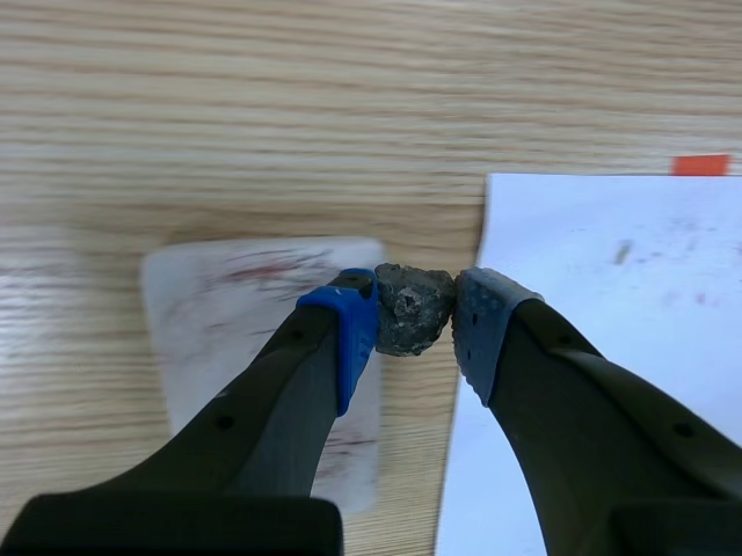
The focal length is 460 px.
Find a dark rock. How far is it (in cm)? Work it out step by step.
Pixel: (415, 298)
Endpoints: (415, 269), (415, 355)
Span in pixels = 355 − 269 = 86 px
True span ≈ 2.8 cm
Distance = focal length × true span ÷ span in pixels = 460 × 2.8 ÷ 86 = 15.0 cm
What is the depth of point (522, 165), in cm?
13.2
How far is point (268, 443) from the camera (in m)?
0.077
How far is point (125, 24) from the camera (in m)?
0.102
